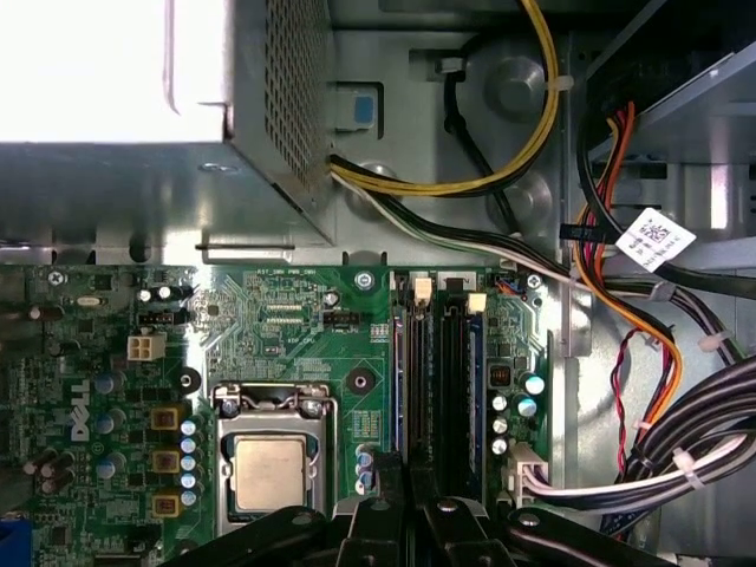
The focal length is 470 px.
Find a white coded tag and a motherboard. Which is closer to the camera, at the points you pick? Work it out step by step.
White coded tag: at (655, 239), depth ≈ 12.1 cm
Motherboard: at (182, 402), depth ≈ 19.9 cm
Depths: 12.1 < 19.9
Closer: white coded tag
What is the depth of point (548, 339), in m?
0.208
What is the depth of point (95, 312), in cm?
20.1
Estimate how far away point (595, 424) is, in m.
0.208
